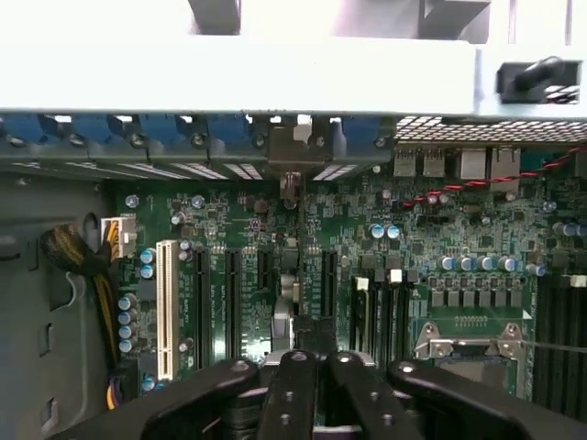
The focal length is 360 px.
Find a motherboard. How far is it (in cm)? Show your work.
Pixel: (425, 272)
Edge pixels: (119, 274), (538, 282)
Size in pixels = √((538 − 119)² + (282 − 274)²) = 419 px
Physical size ≈ 27.5 cm
Depth = focal length × physical size / size in pixels = 360 × 27.5 / 419 = 23.6 cm
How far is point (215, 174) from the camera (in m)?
0.189
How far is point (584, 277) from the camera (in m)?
0.218
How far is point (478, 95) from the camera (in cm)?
8.2
